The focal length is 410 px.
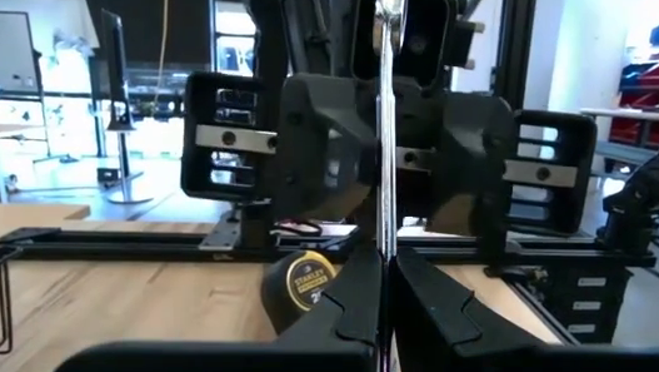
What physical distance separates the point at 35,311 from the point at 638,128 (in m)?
4.357

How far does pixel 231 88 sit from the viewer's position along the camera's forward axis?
199mm

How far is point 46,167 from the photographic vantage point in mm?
3965

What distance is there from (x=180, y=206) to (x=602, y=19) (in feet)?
14.108

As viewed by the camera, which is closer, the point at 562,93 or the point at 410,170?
the point at 410,170

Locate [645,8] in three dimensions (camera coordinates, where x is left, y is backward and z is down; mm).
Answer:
(-3004, -3715, -1686)

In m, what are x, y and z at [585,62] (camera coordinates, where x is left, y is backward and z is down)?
(-2.566, -3.938, -1.239)

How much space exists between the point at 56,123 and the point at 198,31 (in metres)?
1.667

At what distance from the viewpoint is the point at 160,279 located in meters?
0.547

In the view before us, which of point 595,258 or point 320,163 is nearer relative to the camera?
point 320,163

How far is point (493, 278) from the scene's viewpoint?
0.579m

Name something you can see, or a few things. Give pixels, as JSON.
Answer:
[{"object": "silver wrench", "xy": [384, 129]}]

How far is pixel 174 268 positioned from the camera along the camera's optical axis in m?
0.582

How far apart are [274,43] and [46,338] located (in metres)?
0.399

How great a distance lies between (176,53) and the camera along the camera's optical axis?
4245mm

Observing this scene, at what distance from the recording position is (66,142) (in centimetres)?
415.3

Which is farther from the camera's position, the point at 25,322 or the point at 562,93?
the point at 562,93

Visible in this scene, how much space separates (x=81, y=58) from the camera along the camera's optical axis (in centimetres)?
425.3
